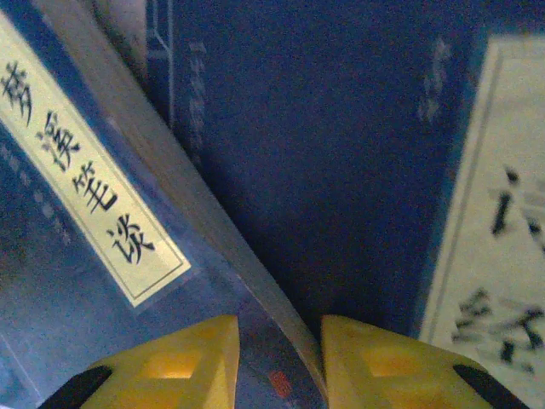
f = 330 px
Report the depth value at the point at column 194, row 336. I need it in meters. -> That's 0.076 m.
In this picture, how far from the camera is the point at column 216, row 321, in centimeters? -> I'd say 8.4 cm.
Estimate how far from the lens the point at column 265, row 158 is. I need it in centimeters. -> Maybe 8.9 cm.
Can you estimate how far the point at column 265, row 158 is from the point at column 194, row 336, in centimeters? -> Best guess: 4.7 cm.
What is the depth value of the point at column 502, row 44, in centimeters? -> Depth: 6.4 cm.
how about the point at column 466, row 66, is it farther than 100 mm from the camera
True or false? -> False.
